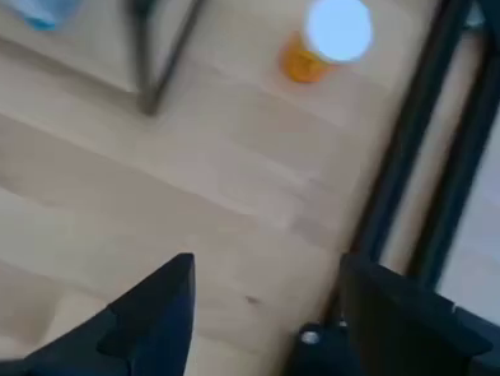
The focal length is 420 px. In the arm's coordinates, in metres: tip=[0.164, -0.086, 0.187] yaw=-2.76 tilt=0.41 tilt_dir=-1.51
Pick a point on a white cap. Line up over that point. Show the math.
White cap: at (325, 40)
Where the gripper would land: (212, 231)
Offset right in the picture ≈ 0.062 m
Offset up in the picture ≈ 0.120 m
Picture right, in the arm's axes = (cos(yaw), sin(yaw)) = (cos(-2.76), sin(-2.76)) = (-0.928, -0.372)
Picture up, in the arm's axes = (-sin(yaw), cos(yaw)) = (0.372, -0.928)
Move = offset right × picture right + offset up × picture up = 0.062 × (-0.928, -0.372) + 0.120 × (0.372, -0.928) = (-0.013, -0.134) m
Target = tip + move = (0.164, -0.086) + (-0.013, -0.134) = (0.151, -0.220) m
Distance to move = √((-0.013)² + (-0.134)²) = 0.135 m
Lined up before moving (within 0.02 m)? 0.135 ≥ 0.02, so no
